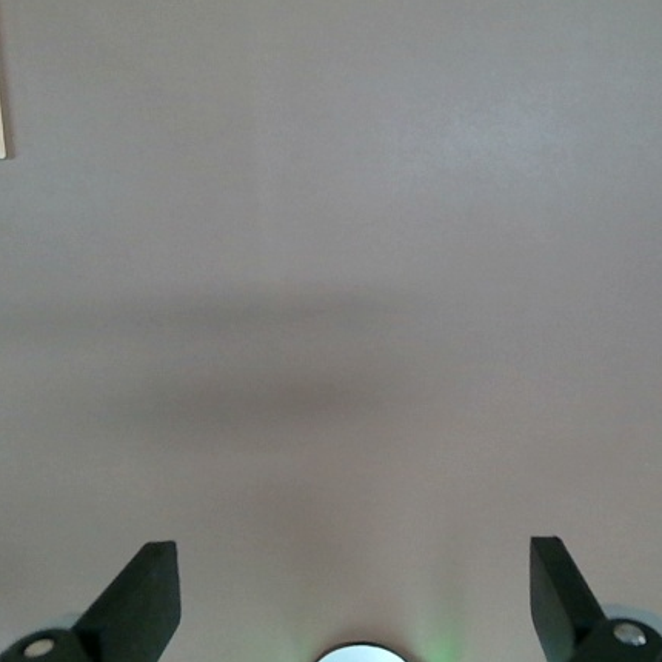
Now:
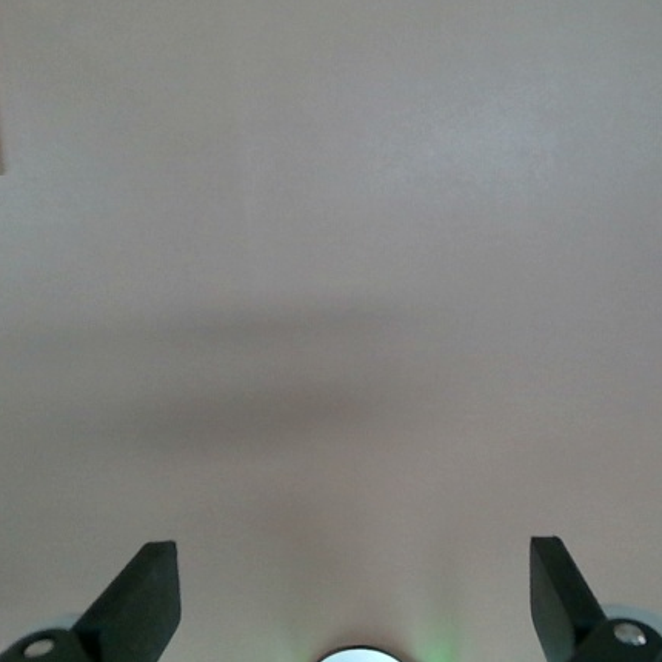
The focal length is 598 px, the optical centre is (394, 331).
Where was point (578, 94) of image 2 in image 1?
[599, 93]
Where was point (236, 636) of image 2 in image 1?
[238, 629]
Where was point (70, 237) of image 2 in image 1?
[80, 224]
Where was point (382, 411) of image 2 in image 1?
[392, 408]
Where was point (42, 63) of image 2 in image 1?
[56, 46]
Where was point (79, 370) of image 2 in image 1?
[86, 359]
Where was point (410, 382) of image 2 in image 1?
[420, 379]
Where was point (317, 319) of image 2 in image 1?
[329, 314]
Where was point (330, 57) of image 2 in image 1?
[349, 49]
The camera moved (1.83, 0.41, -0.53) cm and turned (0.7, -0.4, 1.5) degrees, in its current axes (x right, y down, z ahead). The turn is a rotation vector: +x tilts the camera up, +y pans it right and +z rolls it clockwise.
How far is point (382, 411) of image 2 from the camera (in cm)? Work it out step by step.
Match in image 1: (392, 408)
Lens distortion: small
With the camera's turn undone = (392, 408) rotated by (-0.7, 0.4, -1.5) degrees = (398, 415)
Shift in x = 398 - 382 = 16 px
Pixels from centre = 398 - 394 = 4 px
Depth = (focal length * move right - pixels from centre * move ahead) / shift = (598 * 1.83 - 4 * (-0.53)) / 16 = (1094.34 - (-2.12)) / 16 = 1096.46 / 16 = 68.5 cm
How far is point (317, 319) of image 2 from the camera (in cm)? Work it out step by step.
Match in image 1: (329, 314)
Lens distortion: small
With the camera's turn undone = (329, 314) rotated by (-0.7, 0.4, -1.5) degrees = (333, 323)
Shift in x = 333 - 317 = 16 px
Pixels from centre = 333 - 394 = -61 px
Depth = (focal length * move right - pixels from centre * move ahead) / shift = (598 * 1.83 - (-61) * (-0.53)) / 16 = (1094.34 - 32.33) / 16 = 1062.01 / 16 = 66.4 cm
